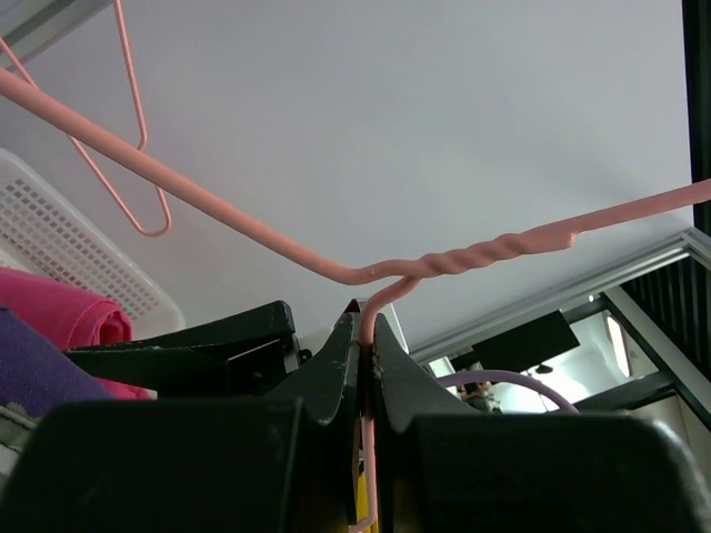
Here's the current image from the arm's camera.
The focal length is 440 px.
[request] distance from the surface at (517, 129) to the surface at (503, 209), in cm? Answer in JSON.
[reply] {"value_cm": 13.0}
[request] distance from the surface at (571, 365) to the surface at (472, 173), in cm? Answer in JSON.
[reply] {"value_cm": 442.5}
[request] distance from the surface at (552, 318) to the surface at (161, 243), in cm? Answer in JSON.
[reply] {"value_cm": 74.0}
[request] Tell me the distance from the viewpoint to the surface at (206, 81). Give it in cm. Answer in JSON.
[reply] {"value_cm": 53.7}
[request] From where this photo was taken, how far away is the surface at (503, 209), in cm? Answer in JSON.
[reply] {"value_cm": 70.0}
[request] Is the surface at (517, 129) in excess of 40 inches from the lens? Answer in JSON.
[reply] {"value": false}
